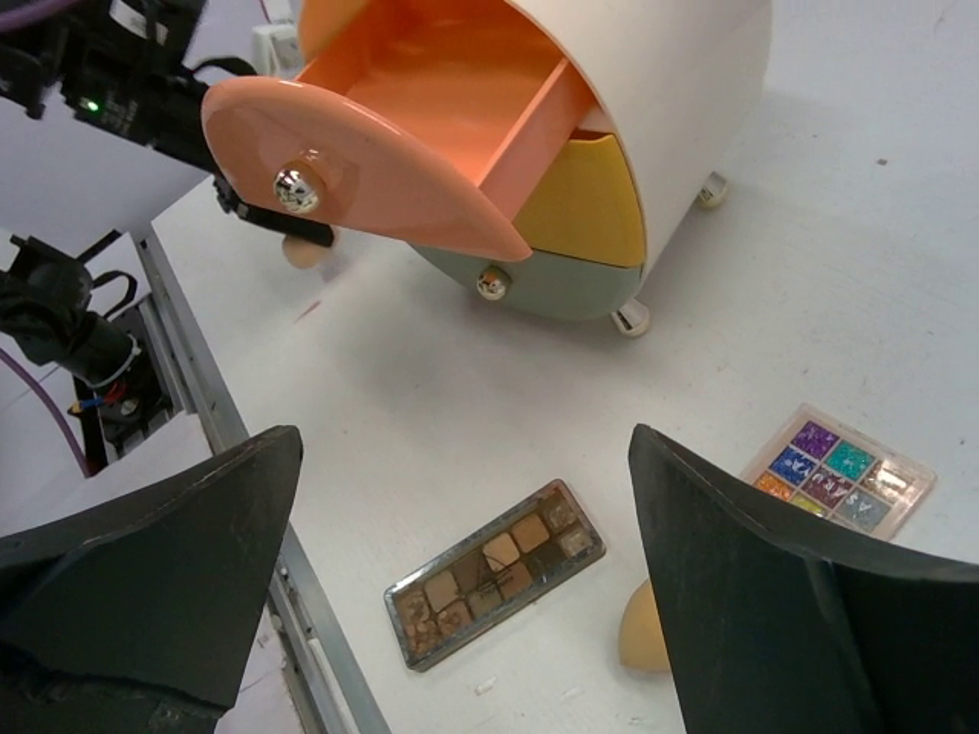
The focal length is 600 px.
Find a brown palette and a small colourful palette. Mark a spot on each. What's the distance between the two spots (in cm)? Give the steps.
Brown palette: pixel (542, 542), depth ≈ 35.0 cm
Small colourful palette: pixel (823, 467), depth ≈ 31.4 cm
Gap across the image ≈ 15.4 cm
Depth gap = 35.0 − 31.4 = 3.6 cm
Total distance = √(gap across the image² + depth gap²) = √(15.4² + 3.6²) = 15.8 cm
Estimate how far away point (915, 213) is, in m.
0.381
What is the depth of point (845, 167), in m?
0.422
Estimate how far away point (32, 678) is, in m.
0.065
